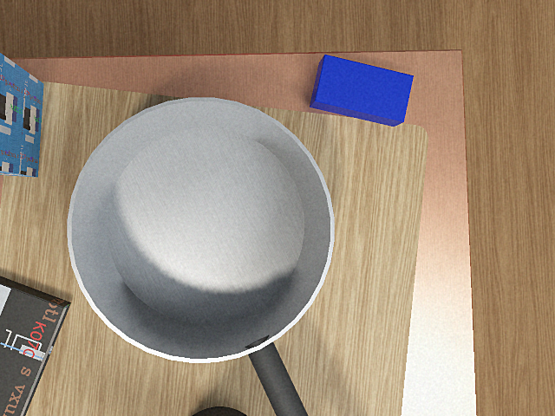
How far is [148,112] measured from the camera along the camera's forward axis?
1.327 ft

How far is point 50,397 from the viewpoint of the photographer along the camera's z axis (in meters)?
0.507

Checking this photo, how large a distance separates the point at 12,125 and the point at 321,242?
0.269 meters

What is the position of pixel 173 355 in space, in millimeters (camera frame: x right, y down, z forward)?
(-78, 111, 406)

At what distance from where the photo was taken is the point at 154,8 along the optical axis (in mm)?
1327

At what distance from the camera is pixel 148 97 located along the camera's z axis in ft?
1.696

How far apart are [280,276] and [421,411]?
0.642 ft

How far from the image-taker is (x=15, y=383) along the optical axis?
48.0 cm

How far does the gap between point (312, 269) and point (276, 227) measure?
0.083m

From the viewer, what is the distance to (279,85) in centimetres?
53.1

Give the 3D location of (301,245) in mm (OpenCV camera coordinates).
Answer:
(23, 36, 528)

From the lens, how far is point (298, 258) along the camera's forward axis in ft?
1.726

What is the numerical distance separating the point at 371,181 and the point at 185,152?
184mm

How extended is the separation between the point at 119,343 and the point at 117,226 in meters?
0.111

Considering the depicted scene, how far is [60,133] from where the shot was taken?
0.508 metres

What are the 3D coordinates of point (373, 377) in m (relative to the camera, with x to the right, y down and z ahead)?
(0.094, 0.167, 0.539)

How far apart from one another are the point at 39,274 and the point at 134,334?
15.0 cm

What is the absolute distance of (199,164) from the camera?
1.699ft
